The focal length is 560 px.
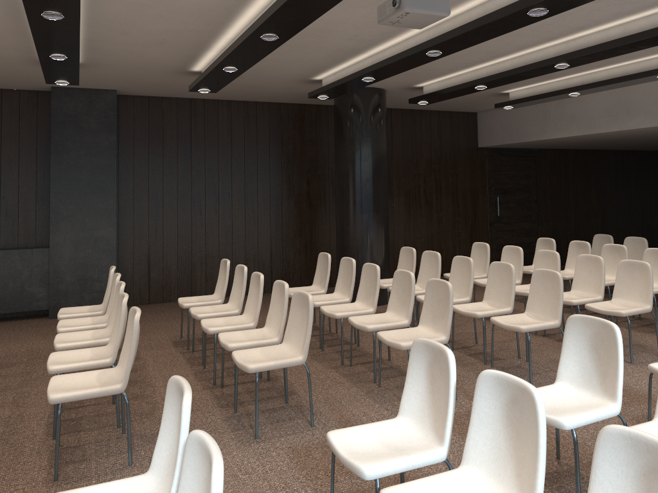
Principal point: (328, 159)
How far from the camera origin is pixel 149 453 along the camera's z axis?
3608 millimetres

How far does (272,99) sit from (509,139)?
4.41 metres

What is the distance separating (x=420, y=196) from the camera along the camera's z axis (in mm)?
10504

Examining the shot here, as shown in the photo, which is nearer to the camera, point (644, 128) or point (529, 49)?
point (529, 49)

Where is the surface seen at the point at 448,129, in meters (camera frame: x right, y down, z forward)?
(2.31, -0.57, 10.85)

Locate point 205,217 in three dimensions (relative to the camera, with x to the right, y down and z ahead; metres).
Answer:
(-1.94, 0.92, 8.86)

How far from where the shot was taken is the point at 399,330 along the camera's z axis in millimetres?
4762

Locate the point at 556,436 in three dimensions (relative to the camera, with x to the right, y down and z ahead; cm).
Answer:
(139, 170, 344)

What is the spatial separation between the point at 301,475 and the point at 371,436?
0.82 metres

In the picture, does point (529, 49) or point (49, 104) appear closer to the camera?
point (529, 49)

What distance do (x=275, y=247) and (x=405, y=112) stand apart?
3476mm

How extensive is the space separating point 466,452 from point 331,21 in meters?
3.61

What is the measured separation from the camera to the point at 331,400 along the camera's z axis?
447cm

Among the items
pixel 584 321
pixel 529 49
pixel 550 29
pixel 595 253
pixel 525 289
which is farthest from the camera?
pixel 595 253

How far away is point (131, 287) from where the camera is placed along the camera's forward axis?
8360 millimetres

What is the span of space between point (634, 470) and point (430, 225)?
8.85 meters

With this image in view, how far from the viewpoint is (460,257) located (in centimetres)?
637

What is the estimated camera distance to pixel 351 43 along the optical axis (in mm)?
5723

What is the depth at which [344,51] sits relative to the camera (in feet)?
19.8

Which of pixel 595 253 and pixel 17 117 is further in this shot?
pixel 595 253

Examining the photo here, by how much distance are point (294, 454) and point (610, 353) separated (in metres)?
2.00

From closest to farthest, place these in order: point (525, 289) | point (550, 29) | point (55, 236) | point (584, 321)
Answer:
point (584, 321) → point (550, 29) → point (525, 289) → point (55, 236)

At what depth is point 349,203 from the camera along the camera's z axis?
26.6 ft
